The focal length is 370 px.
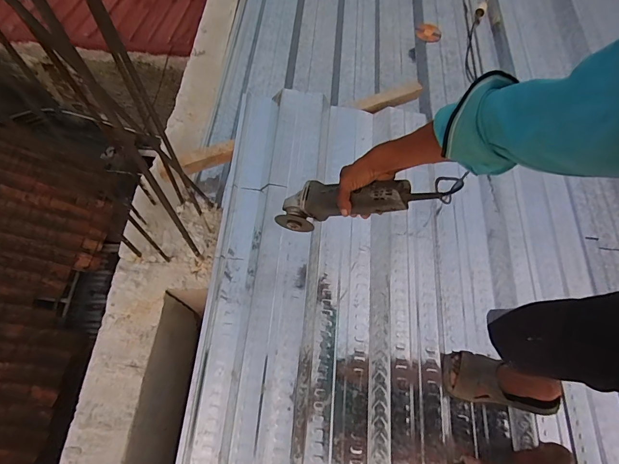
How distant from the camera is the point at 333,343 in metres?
0.901

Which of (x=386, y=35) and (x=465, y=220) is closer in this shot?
(x=465, y=220)

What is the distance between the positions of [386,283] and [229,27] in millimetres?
1319

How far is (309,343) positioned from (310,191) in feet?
1.288

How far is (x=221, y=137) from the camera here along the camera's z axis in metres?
1.281

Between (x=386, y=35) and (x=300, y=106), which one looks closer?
(x=300, y=106)

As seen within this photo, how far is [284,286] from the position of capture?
0.904 metres

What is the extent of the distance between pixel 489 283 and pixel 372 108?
26.36 inches

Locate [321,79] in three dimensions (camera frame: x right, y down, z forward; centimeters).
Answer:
(4.6, -58.6, 142.1)

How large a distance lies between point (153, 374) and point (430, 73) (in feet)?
4.528

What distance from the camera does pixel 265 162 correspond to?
3.502 feet

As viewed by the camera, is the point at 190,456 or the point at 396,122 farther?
the point at 396,122

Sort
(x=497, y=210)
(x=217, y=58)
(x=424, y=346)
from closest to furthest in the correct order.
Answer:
1. (x=424, y=346)
2. (x=497, y=210)
3. (x=217, y=58)

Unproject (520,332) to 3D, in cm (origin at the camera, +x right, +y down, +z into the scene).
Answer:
(26.7, 12.7, 46.9)

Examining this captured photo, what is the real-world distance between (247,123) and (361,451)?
3.065 feet

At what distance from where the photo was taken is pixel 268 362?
0.829m

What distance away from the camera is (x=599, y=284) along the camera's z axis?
1062mm

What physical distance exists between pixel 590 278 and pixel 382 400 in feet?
2.286

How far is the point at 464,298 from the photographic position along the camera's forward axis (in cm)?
100.0

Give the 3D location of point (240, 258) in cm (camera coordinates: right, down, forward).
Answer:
(-18.7, 7.2, 100.2)

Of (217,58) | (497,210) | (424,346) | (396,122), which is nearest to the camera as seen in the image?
(424,346)

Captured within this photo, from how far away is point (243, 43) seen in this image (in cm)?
149.3

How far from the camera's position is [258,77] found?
1.348m
